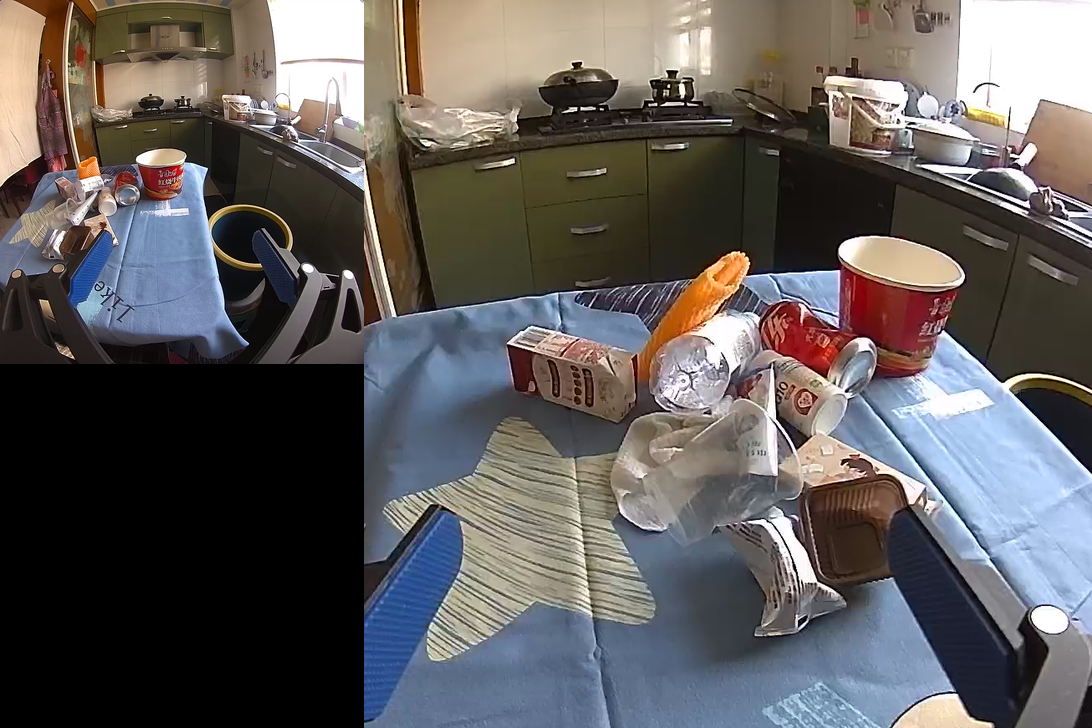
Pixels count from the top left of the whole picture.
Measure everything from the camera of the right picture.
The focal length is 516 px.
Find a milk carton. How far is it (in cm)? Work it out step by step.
Position in the image: (574, 374)
Endpoints: (563, 406), (582, 337)
Span in pixels = √((582 - 563)² + (406 - 337)²) = 72 px
True span ≈ 6.4 cm
Distance from the camera = focal length × true span / span in pixels = 516 × 6.4 / 72 = 45.9 cm
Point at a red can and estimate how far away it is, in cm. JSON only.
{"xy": [816, 345], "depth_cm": 43.7}
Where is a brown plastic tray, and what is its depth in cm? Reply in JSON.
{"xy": [849, 533], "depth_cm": 30.0}
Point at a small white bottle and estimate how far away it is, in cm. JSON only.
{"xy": [808, 395], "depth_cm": 39.2}
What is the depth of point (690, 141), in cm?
182.9
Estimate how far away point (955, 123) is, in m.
1.417
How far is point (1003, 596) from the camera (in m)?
0.070
